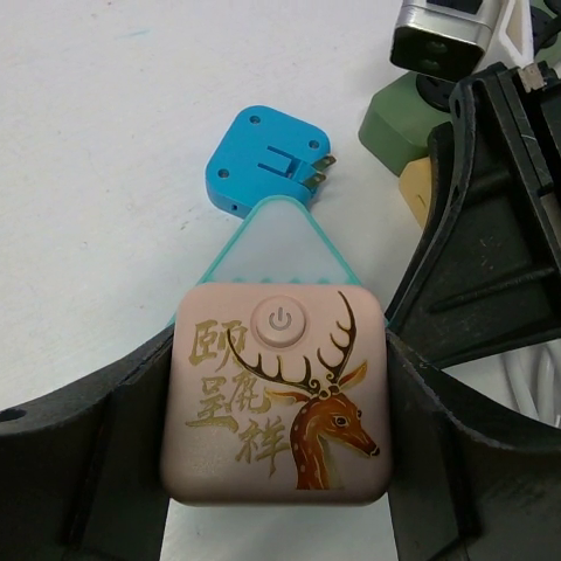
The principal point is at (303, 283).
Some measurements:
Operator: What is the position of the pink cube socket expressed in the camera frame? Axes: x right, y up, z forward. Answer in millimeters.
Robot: (-7, -28, 113)
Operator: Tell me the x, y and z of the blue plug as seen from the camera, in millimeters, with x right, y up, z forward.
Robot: (-21, 64, 247)
